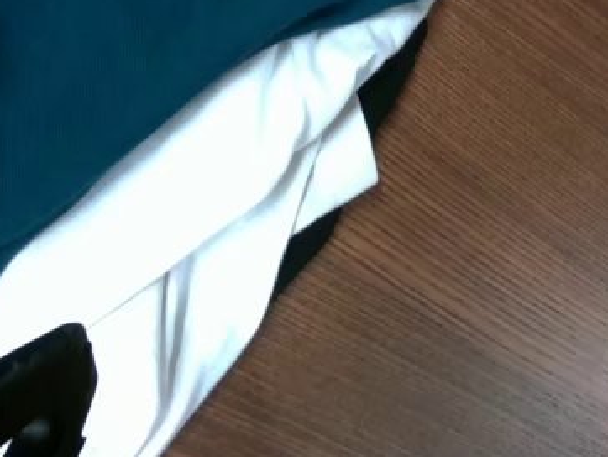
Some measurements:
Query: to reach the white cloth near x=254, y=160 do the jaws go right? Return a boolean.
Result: False
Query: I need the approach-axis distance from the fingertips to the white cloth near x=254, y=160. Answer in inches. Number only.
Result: 3.1
